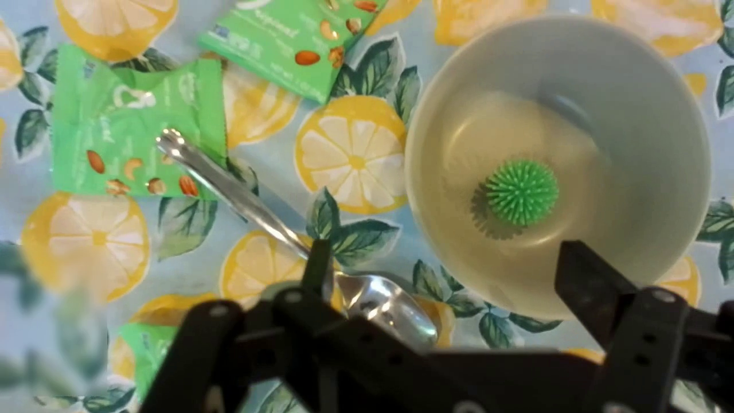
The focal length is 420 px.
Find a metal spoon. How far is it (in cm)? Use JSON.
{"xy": [260, 217], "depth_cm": 25.9}
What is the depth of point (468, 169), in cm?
26.0
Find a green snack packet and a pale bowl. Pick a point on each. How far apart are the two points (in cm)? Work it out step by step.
Green snack packet: at (92, 132), depth ≈ 24.3 cm
Pale bowl: at (648, 166), depth ≈ 22.9 cm
Offset across the image ≈ 31.3 cm
Depth offset = 24.3 − 22.9 = 1.4 cm
Straight-line distance = √(offset across the image² + depth offset²) = √(31.3² + 1.4²) = 31.3 cm
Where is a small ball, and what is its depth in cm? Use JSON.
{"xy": [522, 192], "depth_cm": 23.8}
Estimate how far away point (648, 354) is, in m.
0.086
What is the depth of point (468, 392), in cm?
7.4
